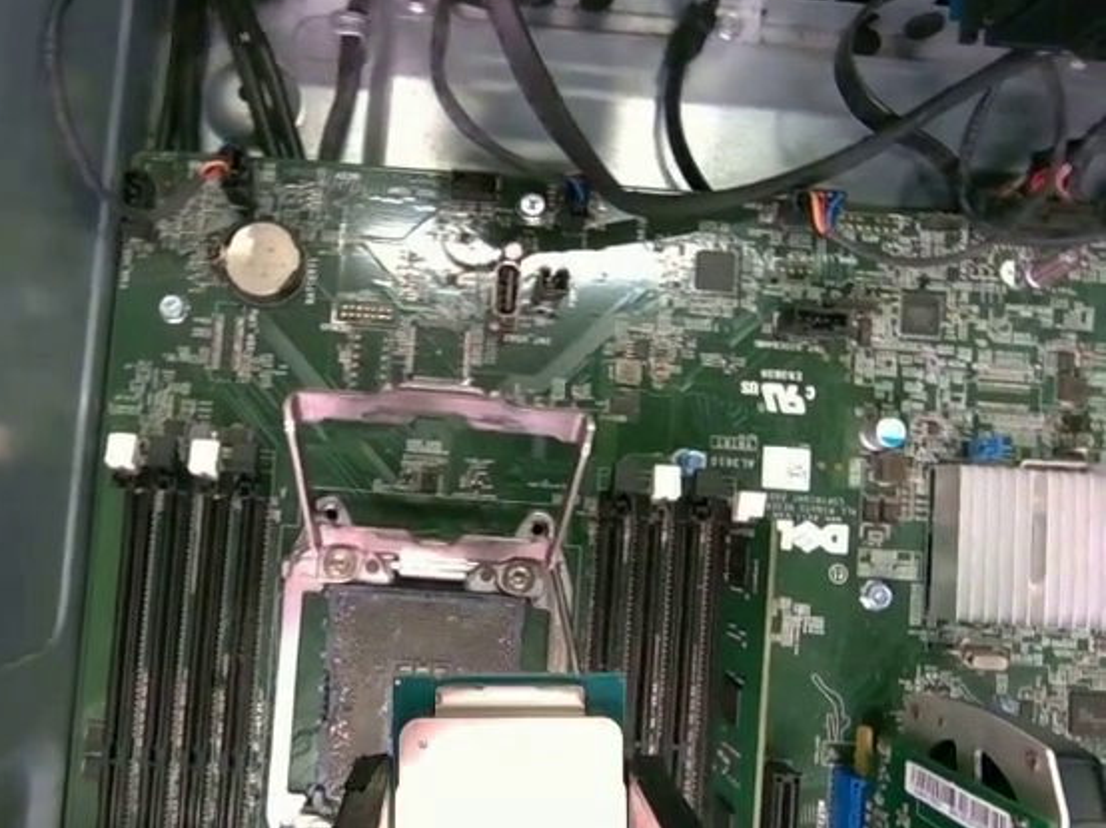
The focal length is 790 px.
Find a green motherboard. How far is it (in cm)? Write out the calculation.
Pixel: (757, 362)
Opposite edges: (94, 528), (929, 528)
Size in the image = 929 - 94 = 835 px
Actual size ≈ 22.5 cm
Depth = focal length * actual size / size in the image = 790 * 22.5 / 835 = 21.3 cm
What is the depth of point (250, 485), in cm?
20.1
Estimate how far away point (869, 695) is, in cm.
21.2
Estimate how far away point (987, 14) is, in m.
0.17
